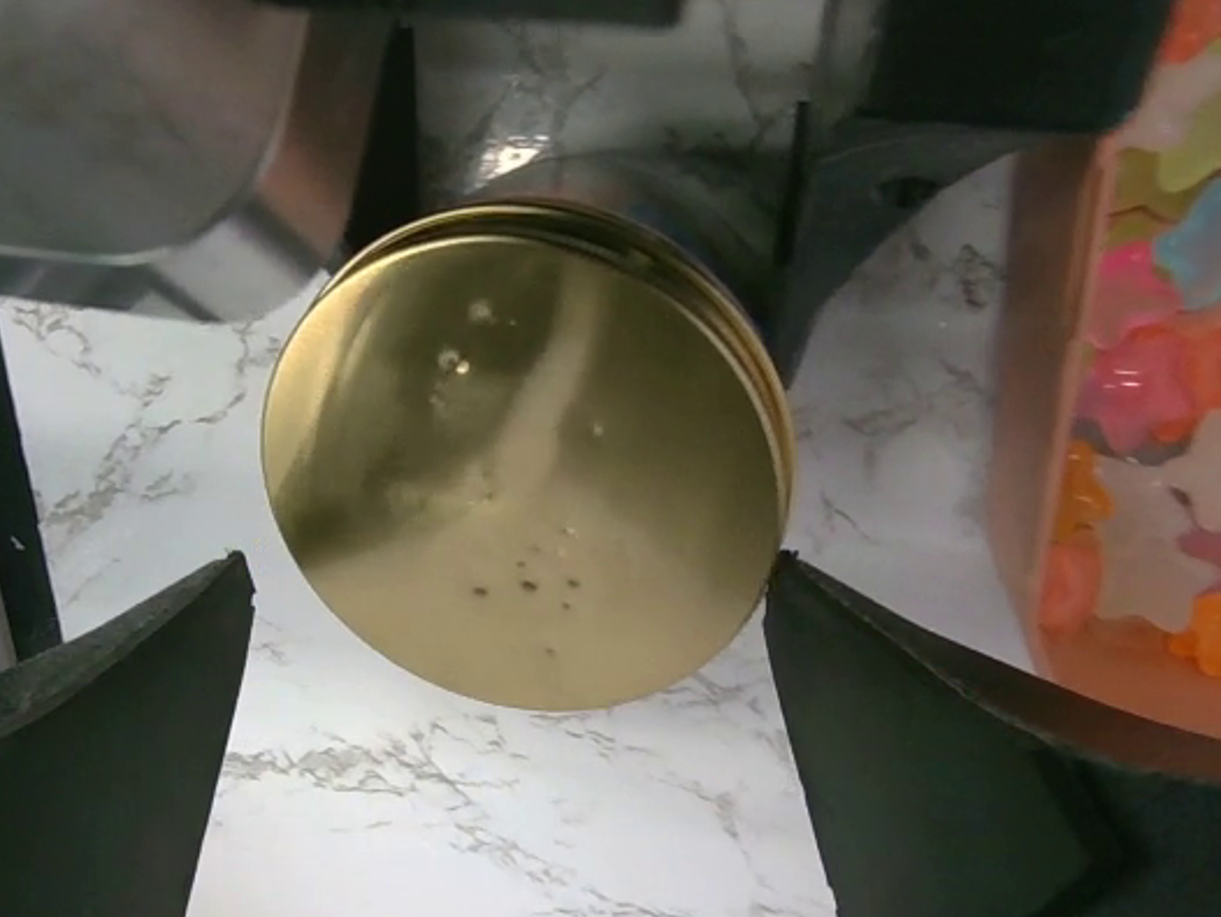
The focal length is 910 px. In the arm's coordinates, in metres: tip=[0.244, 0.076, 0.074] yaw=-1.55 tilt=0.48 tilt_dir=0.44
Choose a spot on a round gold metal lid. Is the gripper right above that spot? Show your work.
Round gold metal lid: at (528, 439)
Spot straight below the gripper: (504, 593)
Error right in the image ≈ 0.005 m
Error up in the image ≈ 0.029 m
Image right, in the arm's axes = (cos(yaw), sin(yaw)) = (cos(-1.55), sin(-1.55)) = (0.021, -1.000)
Image up, in the arm's axes = (-sin(yaw), cos(yaw)) = (1.000, 0.021)
Move = error right × image right + error up × image up = 0.005 × (0.021, -1.000) + 0.029 × (1.000, 0.021) = (0.029, -0.004) m
New position = tip + move = (0.244, 0.076) + (0.029, -0.004) = (0.273, 0.072) m
Length of the move = √(0.029² + (-0.004)²) = 0.029 m
Lined up (within 0.02 m)? 0.029 ≥ 0.02, so no
